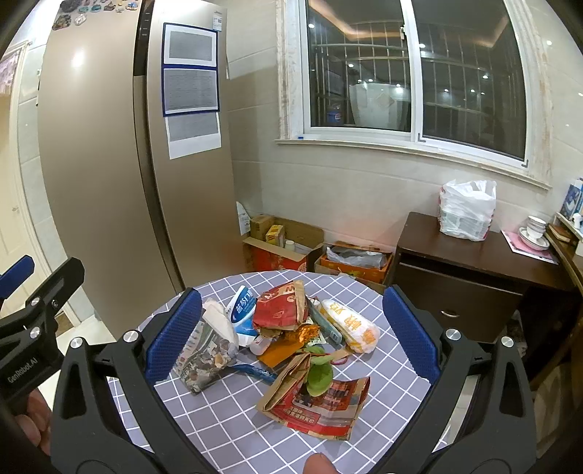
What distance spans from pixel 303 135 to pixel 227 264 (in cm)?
90.9

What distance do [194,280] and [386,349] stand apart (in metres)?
0.999

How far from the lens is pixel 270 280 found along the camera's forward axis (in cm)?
49.2

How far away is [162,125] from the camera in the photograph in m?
0.727

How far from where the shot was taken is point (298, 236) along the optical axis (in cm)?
151.7

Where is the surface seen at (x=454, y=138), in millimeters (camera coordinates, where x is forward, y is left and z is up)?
(849, -806, 436)

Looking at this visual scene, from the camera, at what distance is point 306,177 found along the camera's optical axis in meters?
1.335

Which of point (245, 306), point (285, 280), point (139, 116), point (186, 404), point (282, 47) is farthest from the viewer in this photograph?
point (282, 47)

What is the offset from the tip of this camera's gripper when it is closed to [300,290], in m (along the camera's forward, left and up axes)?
(0.241, -0.012, -0.073)

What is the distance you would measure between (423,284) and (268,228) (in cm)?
103.7

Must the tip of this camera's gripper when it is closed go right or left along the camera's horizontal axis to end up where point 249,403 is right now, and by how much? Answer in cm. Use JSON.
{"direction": "left", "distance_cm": 6.1}

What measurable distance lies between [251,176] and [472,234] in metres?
1.428

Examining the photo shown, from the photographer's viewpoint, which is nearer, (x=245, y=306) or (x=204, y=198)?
(x=245, y=306)

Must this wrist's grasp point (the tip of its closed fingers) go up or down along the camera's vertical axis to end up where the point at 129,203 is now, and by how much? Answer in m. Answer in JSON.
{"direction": "up", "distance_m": 0.124}

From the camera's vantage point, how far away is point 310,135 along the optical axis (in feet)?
4.298

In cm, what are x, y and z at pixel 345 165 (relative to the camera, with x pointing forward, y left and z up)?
(116.4, -28.2, 32.7)

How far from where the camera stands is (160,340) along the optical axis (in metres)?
0.065

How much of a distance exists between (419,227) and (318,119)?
2.955 ft

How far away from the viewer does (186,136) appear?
83.7cm

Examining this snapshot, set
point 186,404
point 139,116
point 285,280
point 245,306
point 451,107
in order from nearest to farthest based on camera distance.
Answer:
point 186,404 → point 245,306 → point 285,280 → point 139,116 → point 451,107

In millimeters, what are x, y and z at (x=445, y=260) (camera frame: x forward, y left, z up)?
(628, -514, -118)

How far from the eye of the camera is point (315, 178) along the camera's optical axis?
1.303 meters

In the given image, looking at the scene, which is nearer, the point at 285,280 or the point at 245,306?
the point at 245,306

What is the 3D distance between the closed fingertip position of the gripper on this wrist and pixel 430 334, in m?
0.082

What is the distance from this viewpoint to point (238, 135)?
5.014 ft

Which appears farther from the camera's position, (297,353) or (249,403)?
(297,353)

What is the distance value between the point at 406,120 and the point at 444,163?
1.091 feet
